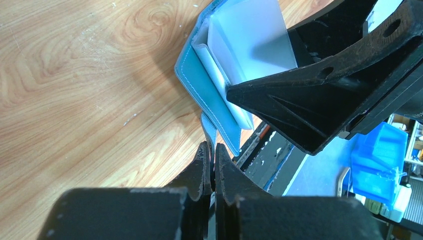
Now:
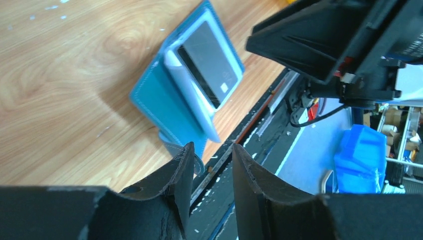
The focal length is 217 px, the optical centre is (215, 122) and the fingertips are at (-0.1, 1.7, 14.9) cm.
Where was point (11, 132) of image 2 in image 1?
[31, 116]
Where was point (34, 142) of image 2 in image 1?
[57, 129]
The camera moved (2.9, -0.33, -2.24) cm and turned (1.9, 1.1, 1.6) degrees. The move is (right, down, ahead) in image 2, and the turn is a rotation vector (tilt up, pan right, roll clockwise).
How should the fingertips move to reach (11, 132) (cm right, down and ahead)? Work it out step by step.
In image 1: (31, 116)
Lens distortion: small, but the parallax is too slight for a reliable depth
Estimated depth ≈ 14.3 cm
Right of the camera ≈ -13.7 cm
Down from the camera ≈ 0.7 cm
From the fingertips = (right, down, depth) − fingertips = (-13.7, 0.7, 14.3) − (-0.1, 1.7, 14.9) = (-13.6, -1.0, -0.6) cm
Would closing now pinch that exact spot? no
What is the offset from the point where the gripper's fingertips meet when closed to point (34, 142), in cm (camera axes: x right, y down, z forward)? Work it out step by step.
In image 1: (57, 129)
Lens distortion: small
Without the rotation = (57, 129) rotated by (-1.9, -1.1, -1.6) degrees = (51, 141)
Parallax in x = 51 − 34 = 17 px
Pixels from centre = 51 − 215 = -164 px
Depth = (focal length × move right − pixels from centre × move ahead) / parallax = (217 × 2.9 − (-164) × (-2.24)) / 17 = (629.3 − 367.36) / 17 = 261.94 / 17 = 15.4 cm
Right of the camera ≈ -13.1 cm
Down from the camera ≈ 1.5 cm
From the fingertips = (right, down, depth) − fingertips = (-13.1, 1.5, 15.4) − (-0.1, 1.7, 14.9) = (-13.0, -0.2, 0.5) cm
Would closing now pinch that exact spot? no
